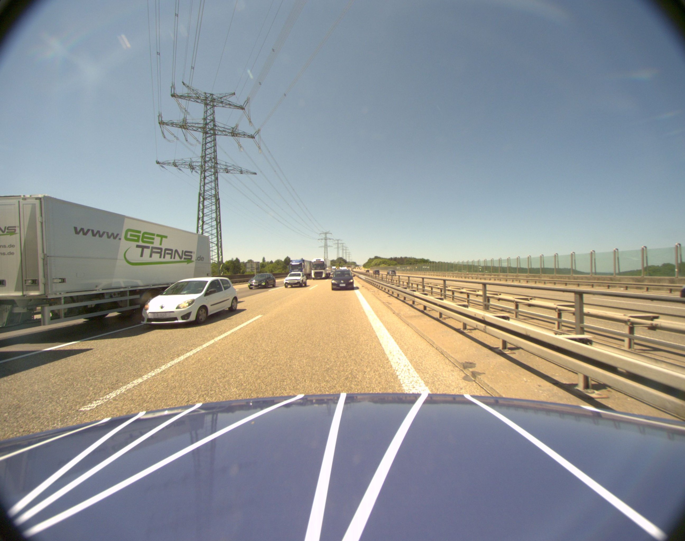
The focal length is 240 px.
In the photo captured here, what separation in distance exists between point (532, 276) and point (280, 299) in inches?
1284

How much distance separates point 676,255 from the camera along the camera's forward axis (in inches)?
692

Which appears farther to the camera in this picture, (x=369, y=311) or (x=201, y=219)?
(x=201, y=219)

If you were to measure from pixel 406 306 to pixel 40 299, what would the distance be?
34.9 feet

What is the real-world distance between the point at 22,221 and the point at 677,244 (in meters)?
34.2

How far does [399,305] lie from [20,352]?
1105 centimetres

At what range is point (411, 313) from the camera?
8330 millimetres

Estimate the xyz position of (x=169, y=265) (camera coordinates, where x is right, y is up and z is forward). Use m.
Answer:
(-7.27, 0.31, 10.04)

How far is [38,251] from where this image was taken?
18.9ft

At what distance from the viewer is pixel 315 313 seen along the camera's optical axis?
31.4 ft

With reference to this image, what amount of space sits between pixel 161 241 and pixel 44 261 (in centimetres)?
414

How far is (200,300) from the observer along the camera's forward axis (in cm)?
771

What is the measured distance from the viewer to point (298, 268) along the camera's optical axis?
148ft

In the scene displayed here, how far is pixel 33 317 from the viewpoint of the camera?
6.56 meters

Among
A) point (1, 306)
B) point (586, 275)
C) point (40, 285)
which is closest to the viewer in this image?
point (40, 285)

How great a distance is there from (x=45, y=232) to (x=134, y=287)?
290cm

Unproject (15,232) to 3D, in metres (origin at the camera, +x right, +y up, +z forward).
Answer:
(-7.80, 0.98, 5.72)

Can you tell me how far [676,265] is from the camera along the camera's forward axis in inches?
691

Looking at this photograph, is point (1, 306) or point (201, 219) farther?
point (201, 219)

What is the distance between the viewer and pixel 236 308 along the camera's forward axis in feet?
33.5

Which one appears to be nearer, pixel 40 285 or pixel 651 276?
pixel 40 285

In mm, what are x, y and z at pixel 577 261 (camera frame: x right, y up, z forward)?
(24411, 1247, 25150)

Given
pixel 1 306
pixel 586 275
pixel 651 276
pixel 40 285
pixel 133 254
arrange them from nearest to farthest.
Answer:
pixel 40 285 → pixel 1 306 → pixel 133 254 → pixel 651 276 → pixel 586 275
